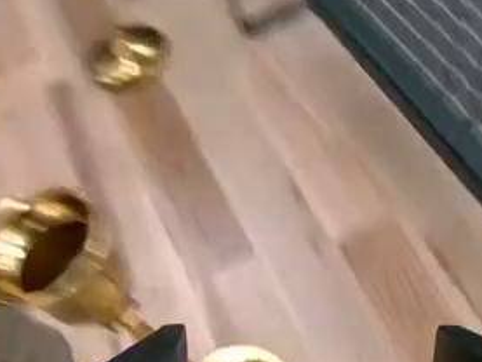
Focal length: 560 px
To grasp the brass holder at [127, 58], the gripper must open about 7 cm.
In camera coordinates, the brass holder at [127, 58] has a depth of 44 cm.
